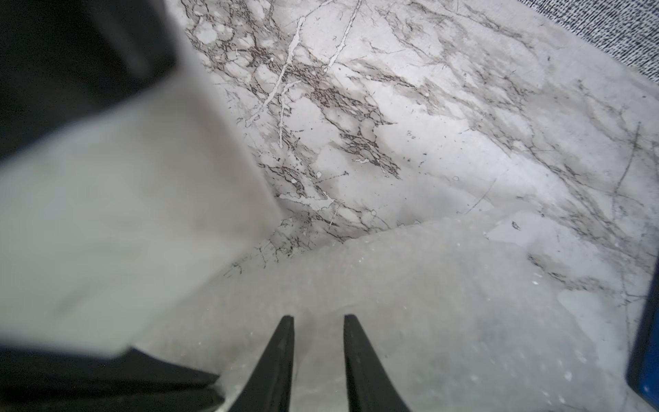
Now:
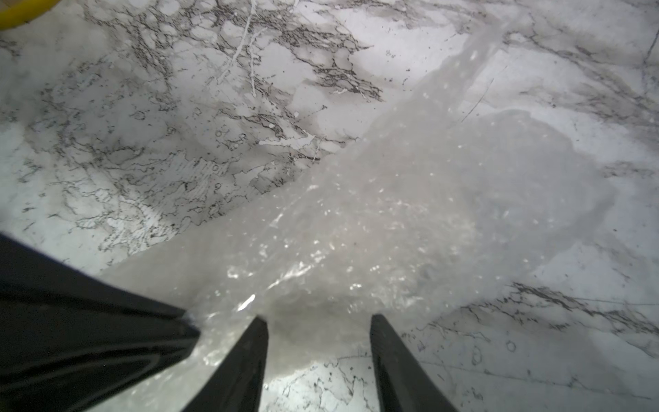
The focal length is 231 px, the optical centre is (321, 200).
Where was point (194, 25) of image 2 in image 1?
[229, 60]
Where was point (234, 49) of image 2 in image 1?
[266, 95]
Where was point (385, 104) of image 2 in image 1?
[401, 182]
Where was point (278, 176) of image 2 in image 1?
[294, 234]
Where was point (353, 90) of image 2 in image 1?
[374, 162]
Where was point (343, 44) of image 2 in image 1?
[370, 115]
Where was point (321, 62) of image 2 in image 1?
[347, 127]
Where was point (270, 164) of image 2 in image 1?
[288, 220]
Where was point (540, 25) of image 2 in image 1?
[538, 138]
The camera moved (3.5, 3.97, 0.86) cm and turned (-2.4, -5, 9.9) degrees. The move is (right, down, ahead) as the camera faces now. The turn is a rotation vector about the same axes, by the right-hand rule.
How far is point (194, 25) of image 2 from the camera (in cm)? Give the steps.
Same point in image 1: (229, 60)
Lens distortion: small, but non-square pixels can throw off triangulation
Estimated depth: about 25.3 cm
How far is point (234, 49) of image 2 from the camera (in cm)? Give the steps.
Same point in image 1: (266, 95)
Lens distortion: small, but non-square pixels can throw off triangulation
Estimated depth: about 23.8 cm
